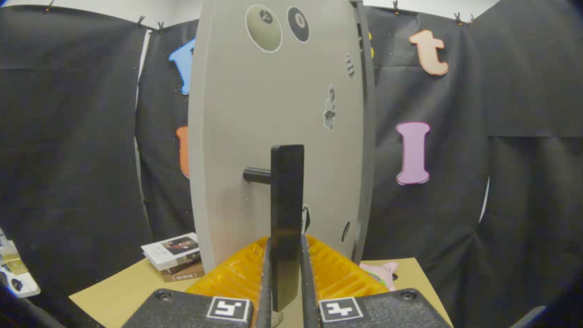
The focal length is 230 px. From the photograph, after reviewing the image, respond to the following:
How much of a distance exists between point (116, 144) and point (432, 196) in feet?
5.619

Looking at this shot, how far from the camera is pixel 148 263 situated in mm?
734

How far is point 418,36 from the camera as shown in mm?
901

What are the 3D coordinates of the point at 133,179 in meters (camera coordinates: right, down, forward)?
(-0.908, 0.112, 1.099)

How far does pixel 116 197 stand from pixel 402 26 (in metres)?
1.898

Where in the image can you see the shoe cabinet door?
[277, 104]

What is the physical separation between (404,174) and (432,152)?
192 mm

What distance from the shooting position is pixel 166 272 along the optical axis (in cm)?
64.7

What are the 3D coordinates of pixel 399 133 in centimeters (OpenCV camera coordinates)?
(52.3, -16.3, 102.1)

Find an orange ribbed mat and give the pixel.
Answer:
[235, 276]

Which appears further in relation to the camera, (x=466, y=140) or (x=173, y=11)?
(x=173, y=11)

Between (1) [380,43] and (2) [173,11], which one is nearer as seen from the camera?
(1) [380,43]

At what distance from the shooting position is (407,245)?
1080mm

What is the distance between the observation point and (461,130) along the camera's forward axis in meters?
0.932

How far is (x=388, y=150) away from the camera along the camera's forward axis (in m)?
1.044

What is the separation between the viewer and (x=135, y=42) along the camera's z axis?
3.251 ft

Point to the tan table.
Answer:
(123, 300)

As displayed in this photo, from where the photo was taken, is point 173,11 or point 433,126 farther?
point 173,11

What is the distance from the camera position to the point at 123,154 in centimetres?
104.1

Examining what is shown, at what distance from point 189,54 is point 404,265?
1.636 metres
